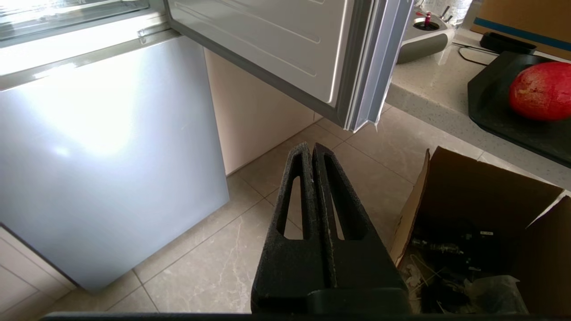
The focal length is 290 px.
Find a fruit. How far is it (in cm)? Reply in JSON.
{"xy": [542, 91], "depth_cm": 39.2}
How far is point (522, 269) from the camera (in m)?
1.020
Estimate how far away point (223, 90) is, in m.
1.051
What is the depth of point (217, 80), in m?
1.009
